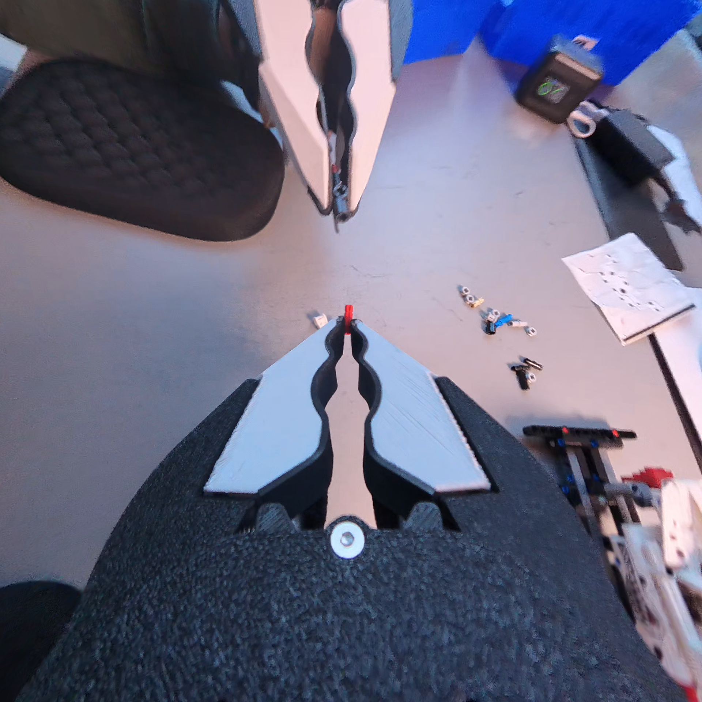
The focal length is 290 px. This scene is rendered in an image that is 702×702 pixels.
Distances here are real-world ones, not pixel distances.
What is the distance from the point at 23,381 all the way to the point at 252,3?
21.9 centimetres

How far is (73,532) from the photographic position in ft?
0.483

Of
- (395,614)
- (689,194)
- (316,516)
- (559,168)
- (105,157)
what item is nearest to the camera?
(395,614)

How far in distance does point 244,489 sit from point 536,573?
57 millimetres

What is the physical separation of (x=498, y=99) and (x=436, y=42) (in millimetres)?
105

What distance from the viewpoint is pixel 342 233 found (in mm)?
252

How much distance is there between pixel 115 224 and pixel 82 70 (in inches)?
4.85

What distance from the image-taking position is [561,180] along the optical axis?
0.362m

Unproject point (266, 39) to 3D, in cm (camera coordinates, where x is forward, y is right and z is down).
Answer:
(12.8, -3.7, -13.5)

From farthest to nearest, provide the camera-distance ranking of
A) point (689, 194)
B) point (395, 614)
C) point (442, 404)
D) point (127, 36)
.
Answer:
point (689, 194), point (127, 36), point (442, 404), point (395, 614)

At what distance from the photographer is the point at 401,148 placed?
1.010ft

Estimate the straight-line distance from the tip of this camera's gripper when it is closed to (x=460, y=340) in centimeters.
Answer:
13.1

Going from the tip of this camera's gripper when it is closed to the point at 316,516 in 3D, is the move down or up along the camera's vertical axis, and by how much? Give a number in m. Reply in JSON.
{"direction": "down", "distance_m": 0.114}

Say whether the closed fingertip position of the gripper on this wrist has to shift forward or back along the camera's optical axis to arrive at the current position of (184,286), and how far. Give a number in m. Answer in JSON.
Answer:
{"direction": "forward", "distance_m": 0.050}

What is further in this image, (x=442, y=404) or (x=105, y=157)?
(x=105, y=157)

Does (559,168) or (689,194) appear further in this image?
(689,194)

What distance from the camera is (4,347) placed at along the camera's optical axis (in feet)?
0.543

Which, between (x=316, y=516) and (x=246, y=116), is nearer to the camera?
(x=316, y=516)

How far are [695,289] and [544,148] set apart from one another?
24.9 centimetres

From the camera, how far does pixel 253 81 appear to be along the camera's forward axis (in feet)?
0.505

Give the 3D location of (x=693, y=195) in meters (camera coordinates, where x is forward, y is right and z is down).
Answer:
(0.499, 0.580, -0.263)

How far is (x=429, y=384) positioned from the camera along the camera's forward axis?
9.4cm

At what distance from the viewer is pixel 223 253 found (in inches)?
8.60

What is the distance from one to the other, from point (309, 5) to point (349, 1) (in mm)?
21

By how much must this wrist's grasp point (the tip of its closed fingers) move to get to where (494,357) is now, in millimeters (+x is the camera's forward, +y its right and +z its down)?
(97, 121, 20)

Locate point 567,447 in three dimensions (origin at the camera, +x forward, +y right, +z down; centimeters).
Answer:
(22.0, 16.2, 7.2)

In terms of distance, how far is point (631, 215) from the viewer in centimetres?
37.7
